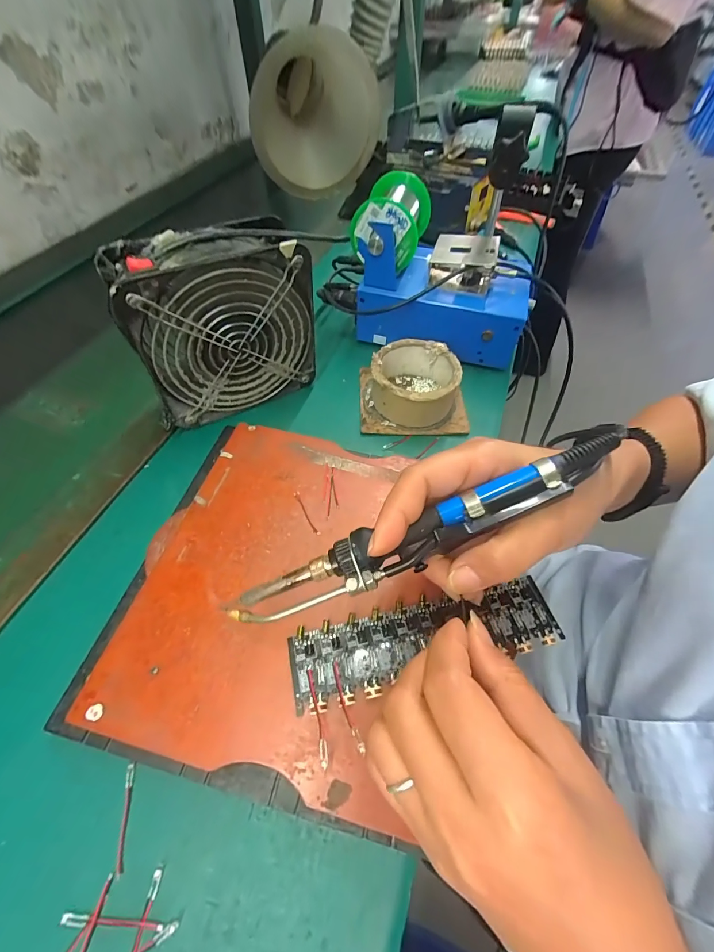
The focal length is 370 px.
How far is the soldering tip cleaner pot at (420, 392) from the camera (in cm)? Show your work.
Endpoints: (359, 381), (462, 381)
Actual span ≈ 10.4 cm
Span in the image = 462 - 359 = 103 px
Distance = focal length · actual span / span in the image = 370 · 10.4 / 103 = 37.4 cm
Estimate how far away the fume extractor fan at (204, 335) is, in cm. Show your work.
Endpoints: (96, 269), (312, 269)
Actual span ≈ 19.1 cm
Span in the image = 312 - 96 = 216 px
Distance = focal length · actual span / span in the image = 370 · 19.1 / 216 = 32.7 cm
